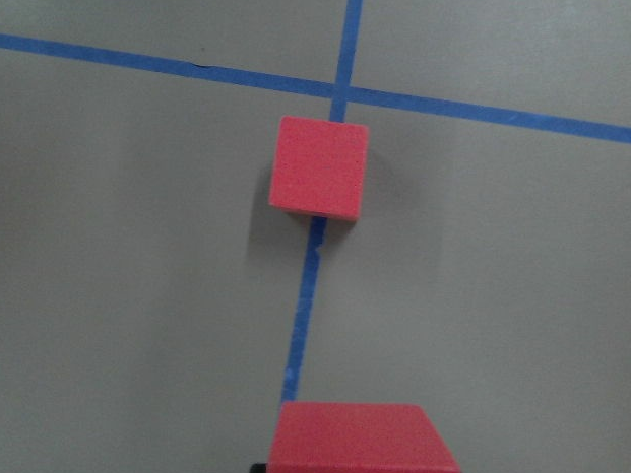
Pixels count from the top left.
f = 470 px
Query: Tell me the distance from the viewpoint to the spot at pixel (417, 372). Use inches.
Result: 11.7
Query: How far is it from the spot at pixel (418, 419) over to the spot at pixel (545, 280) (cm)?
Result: 17.6
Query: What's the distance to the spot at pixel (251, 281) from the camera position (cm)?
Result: 30.9
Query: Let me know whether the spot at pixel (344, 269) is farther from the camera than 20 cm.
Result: yes
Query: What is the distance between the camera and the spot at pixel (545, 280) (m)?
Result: 0.293
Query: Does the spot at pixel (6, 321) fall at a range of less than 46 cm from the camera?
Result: yes
